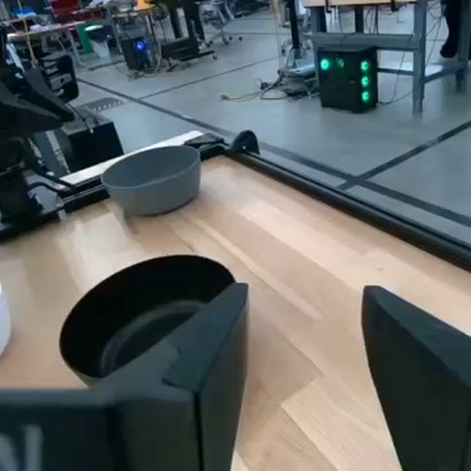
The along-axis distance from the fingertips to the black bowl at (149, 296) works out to 298 millimeters.
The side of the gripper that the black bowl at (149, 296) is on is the left.
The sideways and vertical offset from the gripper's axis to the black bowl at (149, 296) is 141 millimeters to the left and 158 millimeters down.
